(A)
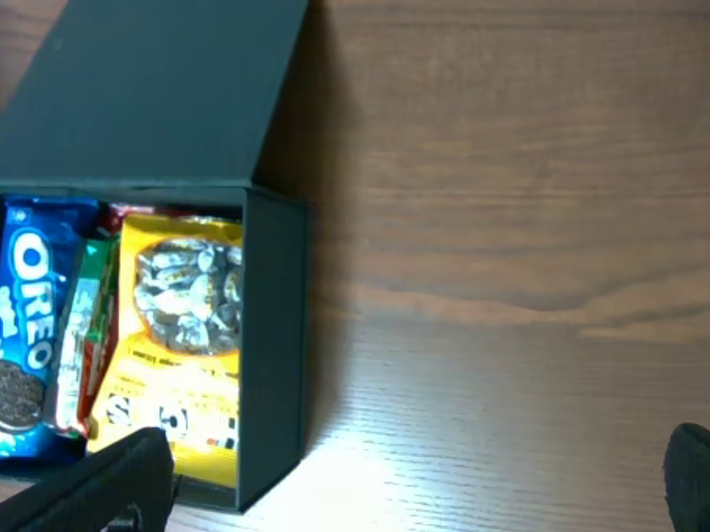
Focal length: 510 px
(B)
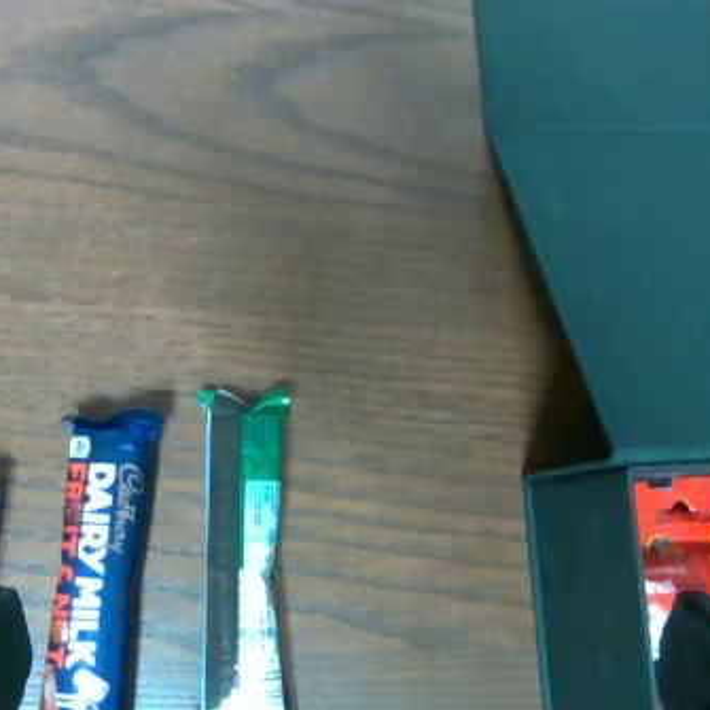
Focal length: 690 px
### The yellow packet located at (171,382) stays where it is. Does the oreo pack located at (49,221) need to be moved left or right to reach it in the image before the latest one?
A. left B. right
B. right

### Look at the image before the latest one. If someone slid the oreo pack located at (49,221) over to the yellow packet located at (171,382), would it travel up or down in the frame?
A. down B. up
A. down

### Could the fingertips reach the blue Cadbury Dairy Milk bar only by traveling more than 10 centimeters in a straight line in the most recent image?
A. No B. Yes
B. Yes

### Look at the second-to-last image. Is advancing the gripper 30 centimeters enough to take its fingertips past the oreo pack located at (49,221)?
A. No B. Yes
B. Yes

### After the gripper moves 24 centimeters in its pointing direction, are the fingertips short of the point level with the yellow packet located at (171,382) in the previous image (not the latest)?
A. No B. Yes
A. No

